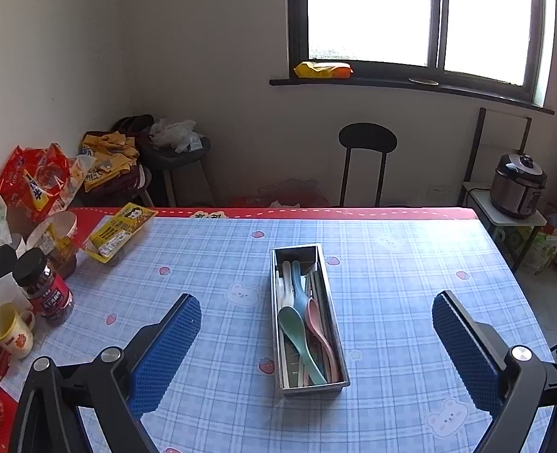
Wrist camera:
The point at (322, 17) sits 42 inches from the camera.
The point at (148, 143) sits 44 inches from the camera.
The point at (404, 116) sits 47 inches from the camera.
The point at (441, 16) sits 37 inches from the camera.
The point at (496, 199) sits 43 inches from the camera.
